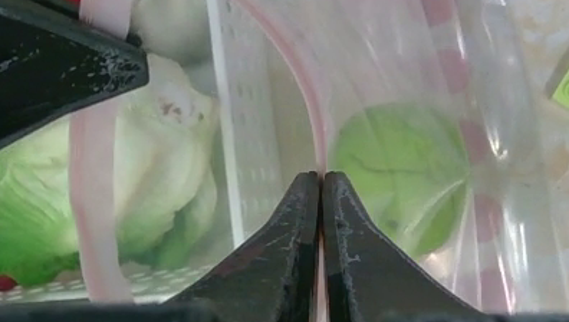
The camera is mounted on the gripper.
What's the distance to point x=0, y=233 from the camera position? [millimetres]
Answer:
approximately 325 mm
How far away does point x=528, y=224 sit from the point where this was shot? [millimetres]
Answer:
approximately 320 mm
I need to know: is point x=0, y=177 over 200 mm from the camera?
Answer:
yep
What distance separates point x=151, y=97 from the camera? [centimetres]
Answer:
approximately 26.6 cm
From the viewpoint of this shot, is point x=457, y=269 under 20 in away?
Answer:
yep
